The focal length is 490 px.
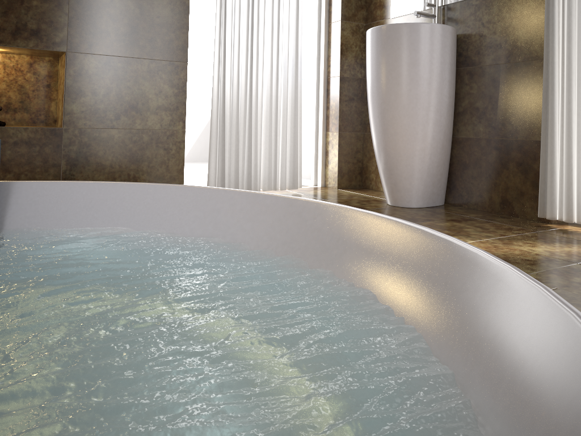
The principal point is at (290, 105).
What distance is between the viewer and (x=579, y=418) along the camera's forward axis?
1.29ft

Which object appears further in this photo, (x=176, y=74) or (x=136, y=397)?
(x=176, y=74)

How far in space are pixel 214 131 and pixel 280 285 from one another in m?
1.70

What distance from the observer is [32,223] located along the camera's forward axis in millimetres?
1395

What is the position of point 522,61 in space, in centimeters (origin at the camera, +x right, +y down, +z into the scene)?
(106, -20, 225)

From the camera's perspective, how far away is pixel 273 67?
112 inches

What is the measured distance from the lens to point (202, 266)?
1.07m

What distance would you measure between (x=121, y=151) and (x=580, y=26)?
212cm

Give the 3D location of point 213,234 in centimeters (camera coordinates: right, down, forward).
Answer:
(-21, 35, 133)

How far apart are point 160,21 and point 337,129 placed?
127 centimetres

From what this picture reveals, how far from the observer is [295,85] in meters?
2.87

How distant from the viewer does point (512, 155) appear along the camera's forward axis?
227cm

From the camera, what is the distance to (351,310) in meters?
0.85

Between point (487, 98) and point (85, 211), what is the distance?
187 cm

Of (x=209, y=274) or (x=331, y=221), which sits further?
(x=331, y=221)

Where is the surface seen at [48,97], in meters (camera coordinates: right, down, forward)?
(-1.24, -0.04, 2.51)

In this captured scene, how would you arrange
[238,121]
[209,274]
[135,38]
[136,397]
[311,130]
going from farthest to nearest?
[311,130] > [238,121] > [135,38] > [209,274] > [136,397]

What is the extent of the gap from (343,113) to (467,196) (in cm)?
95

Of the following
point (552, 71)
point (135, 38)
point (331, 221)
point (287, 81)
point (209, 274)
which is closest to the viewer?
point (209, 274)

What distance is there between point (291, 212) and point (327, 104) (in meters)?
2.00

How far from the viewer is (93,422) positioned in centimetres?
52

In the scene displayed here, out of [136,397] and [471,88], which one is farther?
[471,88]

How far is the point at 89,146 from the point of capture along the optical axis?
7.68 feet
